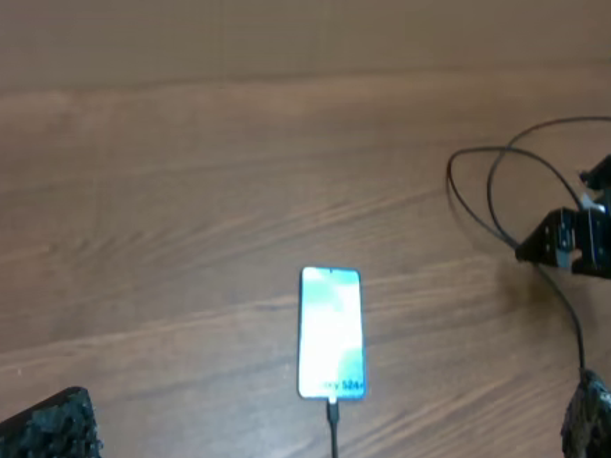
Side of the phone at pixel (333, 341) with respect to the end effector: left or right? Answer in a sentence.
Relative to the end effector, the phone at pixel (333, 341) falls on the right.
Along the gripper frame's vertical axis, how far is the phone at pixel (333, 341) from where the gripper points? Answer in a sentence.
For the arm to point straight at the phone at pixel (333, 341), its up/down shift in the tool frame is 0.252 meters down.
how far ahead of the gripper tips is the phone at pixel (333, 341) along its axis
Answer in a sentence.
Along the tool axis, the phone at pixel (333, 341) sits beyond the tool tip by 0.355 meters.
